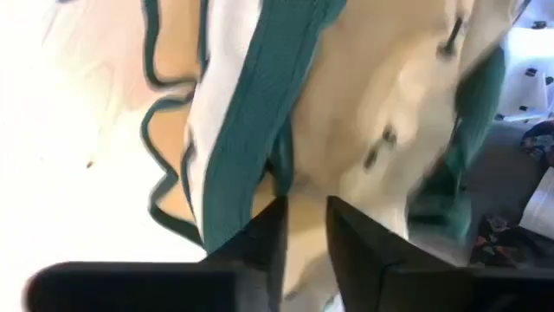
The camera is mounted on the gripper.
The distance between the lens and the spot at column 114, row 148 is 19 centimeters.
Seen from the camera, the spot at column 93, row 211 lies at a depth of 20 centimeters.
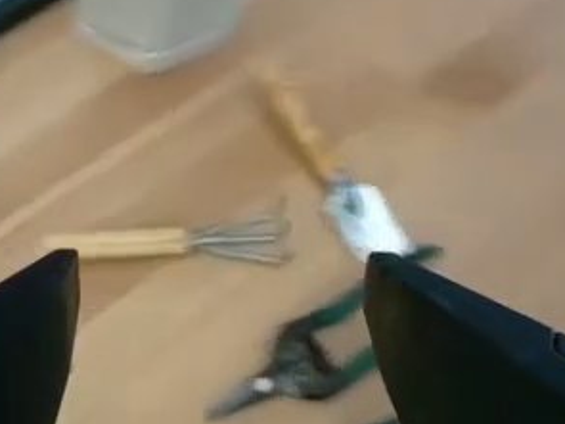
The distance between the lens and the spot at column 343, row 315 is 39 centimeters.
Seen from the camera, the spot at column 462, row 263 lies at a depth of 41 centimeters.
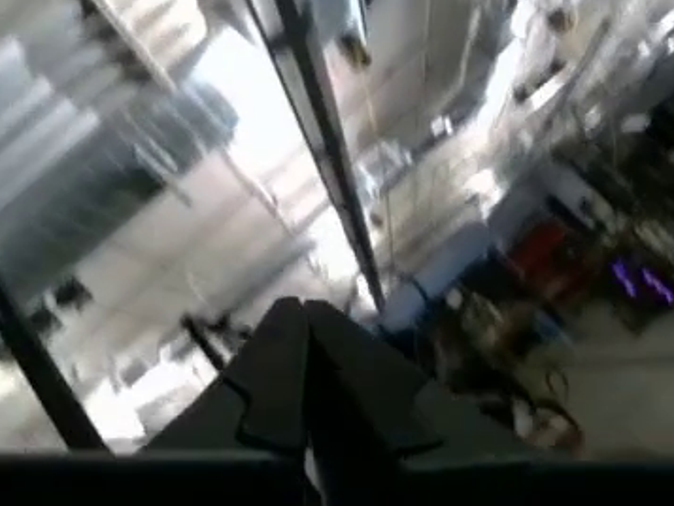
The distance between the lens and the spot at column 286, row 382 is 7 centimeters.
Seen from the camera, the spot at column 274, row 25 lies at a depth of 206 centimeters.
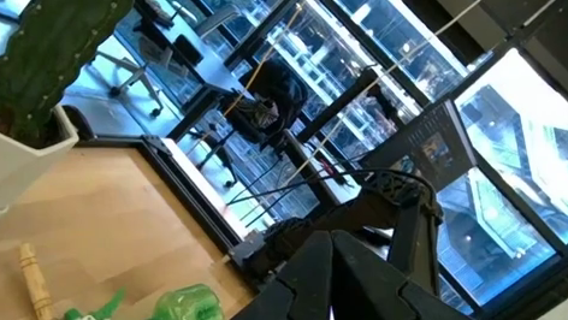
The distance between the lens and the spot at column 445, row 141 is 142 centimeters.
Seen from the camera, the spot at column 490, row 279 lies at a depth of 316 centimeters.
